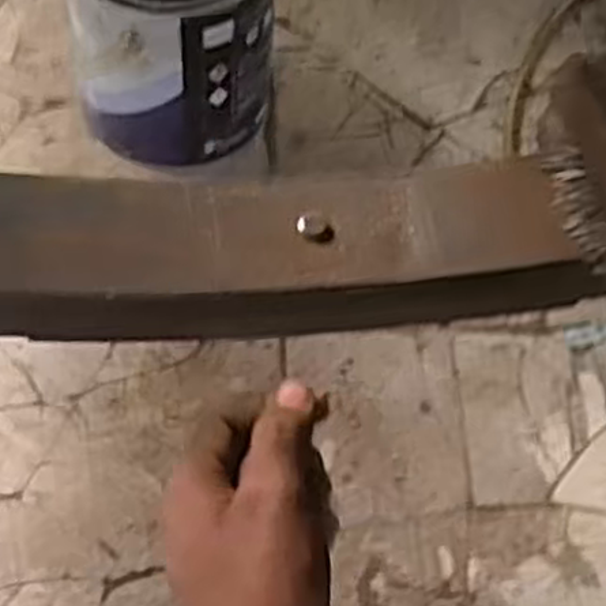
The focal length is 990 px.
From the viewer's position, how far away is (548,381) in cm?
68.5

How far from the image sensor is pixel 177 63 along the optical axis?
0.663 meters

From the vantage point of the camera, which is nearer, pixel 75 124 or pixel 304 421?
pixel 304 421

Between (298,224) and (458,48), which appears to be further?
(458,48)

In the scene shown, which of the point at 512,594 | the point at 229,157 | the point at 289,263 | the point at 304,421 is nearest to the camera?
the point at 304,421

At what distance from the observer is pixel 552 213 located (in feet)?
1.459

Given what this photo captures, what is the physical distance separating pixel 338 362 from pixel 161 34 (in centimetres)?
24.6

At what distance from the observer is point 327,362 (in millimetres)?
680

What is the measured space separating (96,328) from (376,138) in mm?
420

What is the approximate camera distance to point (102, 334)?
0.414 metres

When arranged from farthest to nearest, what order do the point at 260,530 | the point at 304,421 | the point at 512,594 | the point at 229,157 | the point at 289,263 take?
the point at 229,157, the point at 512,594, the point at 289,263, the point at 304,421, the point at 260,530

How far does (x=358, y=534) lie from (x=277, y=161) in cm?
29.6

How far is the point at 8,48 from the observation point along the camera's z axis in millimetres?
794

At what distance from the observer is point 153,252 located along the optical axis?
41.4cm

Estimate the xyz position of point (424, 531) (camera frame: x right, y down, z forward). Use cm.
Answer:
(7.6, 14.4, 62.1)

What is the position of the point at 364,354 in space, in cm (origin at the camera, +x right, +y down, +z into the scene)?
(4.2, 3.6, 68.6)

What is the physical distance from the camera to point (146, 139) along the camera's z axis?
28.94 inches

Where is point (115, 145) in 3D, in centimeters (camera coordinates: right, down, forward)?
(-14.1, -11.8, 74.5)

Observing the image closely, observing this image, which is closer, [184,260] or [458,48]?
[184,260]

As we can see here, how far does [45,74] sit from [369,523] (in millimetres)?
432

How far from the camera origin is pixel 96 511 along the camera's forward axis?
2.003 feet

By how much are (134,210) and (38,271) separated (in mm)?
51

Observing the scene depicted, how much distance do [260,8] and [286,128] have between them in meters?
0.135
